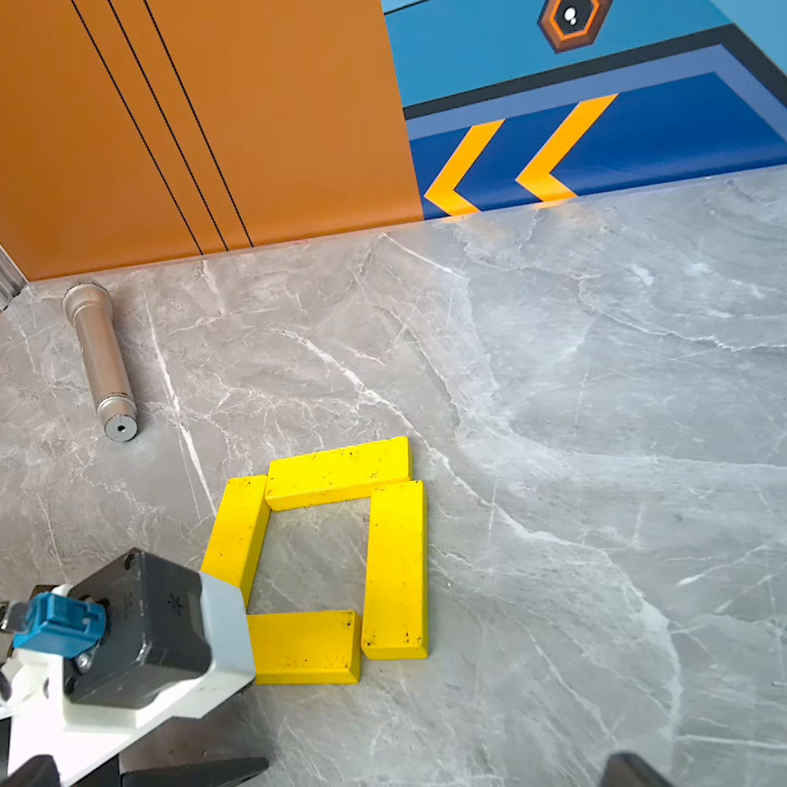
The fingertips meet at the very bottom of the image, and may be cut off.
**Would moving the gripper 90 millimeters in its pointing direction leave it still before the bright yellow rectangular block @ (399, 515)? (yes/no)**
Yes

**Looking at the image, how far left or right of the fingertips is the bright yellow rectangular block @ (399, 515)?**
Maybe 35 millimeters right.

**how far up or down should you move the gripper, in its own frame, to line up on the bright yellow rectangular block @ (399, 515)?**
Shift 64 millimeters down.

